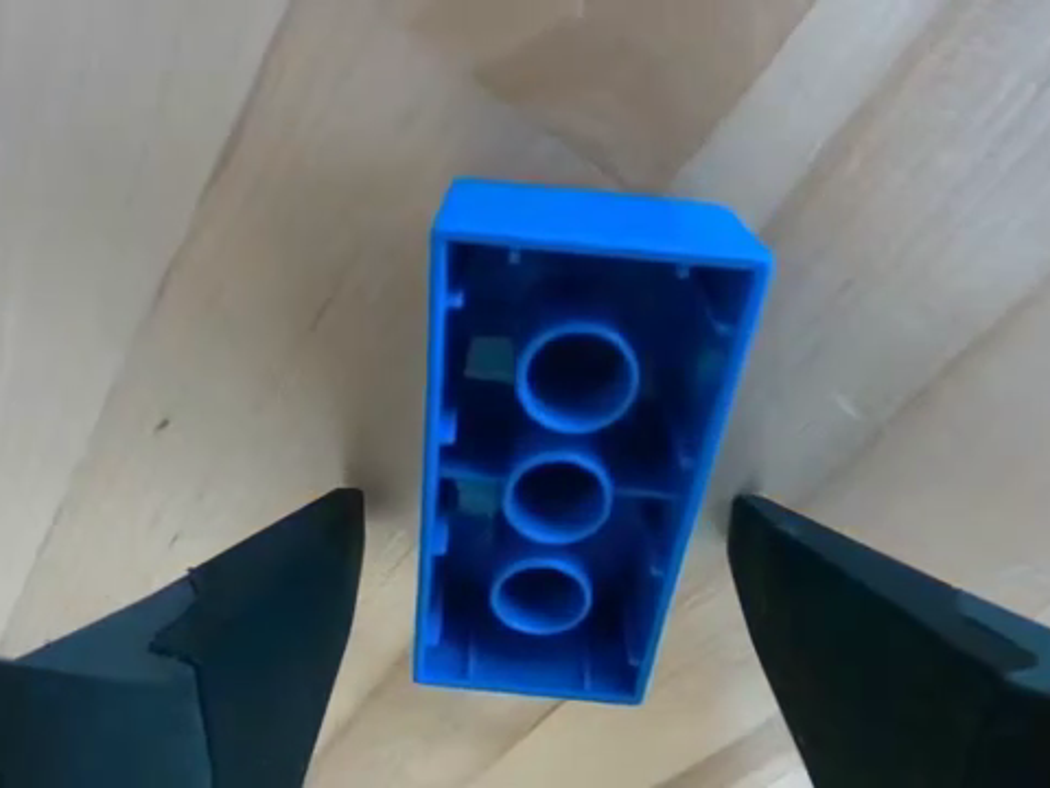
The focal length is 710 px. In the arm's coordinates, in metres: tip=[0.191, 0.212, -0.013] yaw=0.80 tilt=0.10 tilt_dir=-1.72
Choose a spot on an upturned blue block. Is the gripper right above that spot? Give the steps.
Upturned blue block: at (587, 473)
Spot straight below the gripper: (551, 523)
Offset right in the picture: about 0.004 m
Offset up in the picture: about 0.017 m
Picture right, in the arm's axes = (cos(yaw), sin(yaw)) = (cos(0.80), sin(0.80)) = (0.697, 0.717)
Picture up, in the arm's axes = (-sin(yaw), cos(yaw)) = (-0.717, 0.697)
Move = offset right * picture right + offset up * picture up = 0.004 * (0.697, 0.717) + 0.017 * (-0.717, 0.697) = (-0.009, 0.015) m
Target = tip + move = (0.191, 0.212) + (-0.009, 0.015) = (0.182, 0.227) m
Length of the move = sqrt((-0.009)^2 + 0.015^2) = 0.017 m
Lined up (within 0.02 m)? 0.017 < 0.02, so yes
